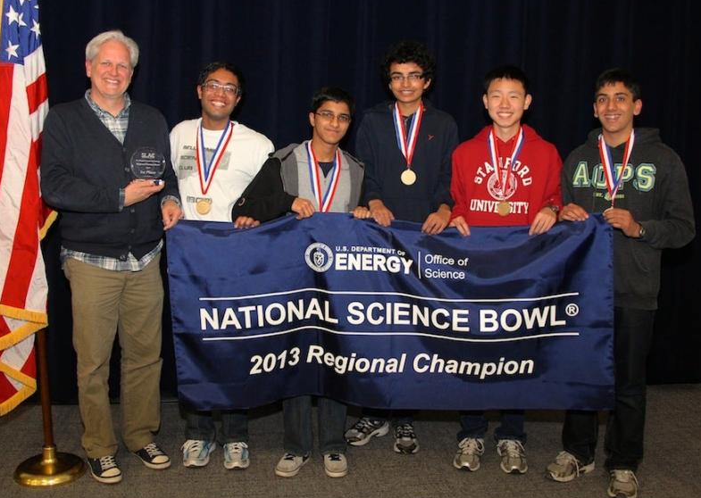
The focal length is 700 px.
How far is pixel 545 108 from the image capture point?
4.93 m

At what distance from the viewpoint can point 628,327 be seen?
3293mm

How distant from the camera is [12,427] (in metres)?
4.04

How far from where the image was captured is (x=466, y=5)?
15.5 ft

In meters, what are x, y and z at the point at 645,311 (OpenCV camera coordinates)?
(1.37, 0.29, 3.27)

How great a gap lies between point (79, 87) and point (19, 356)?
1.78 meters

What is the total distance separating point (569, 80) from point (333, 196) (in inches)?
93.7

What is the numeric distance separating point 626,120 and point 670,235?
1.86 feet

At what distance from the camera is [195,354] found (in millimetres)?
3262

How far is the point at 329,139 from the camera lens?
339 cm

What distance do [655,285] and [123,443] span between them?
2832 millimetres

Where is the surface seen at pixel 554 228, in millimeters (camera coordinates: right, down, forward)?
(958, -98, 3293)

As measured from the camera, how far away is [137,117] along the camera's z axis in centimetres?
334

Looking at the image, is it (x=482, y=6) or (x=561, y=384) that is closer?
(x=561, y=384)

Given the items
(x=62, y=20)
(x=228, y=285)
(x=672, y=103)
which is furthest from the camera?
(x=672, y=103)

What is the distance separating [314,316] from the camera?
3.31m

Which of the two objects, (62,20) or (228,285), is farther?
(62,20)

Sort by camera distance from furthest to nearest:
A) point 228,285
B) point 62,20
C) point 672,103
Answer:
point 672,103 → point 62,20 → point 228,285

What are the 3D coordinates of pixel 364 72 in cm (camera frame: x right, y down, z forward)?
(9, -116, 463)

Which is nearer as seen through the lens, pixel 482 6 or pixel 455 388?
pixel 455 388

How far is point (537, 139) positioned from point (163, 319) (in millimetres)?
2643

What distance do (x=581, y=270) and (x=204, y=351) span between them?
1795 millimetres

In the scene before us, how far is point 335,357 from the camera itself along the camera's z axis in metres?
3.31
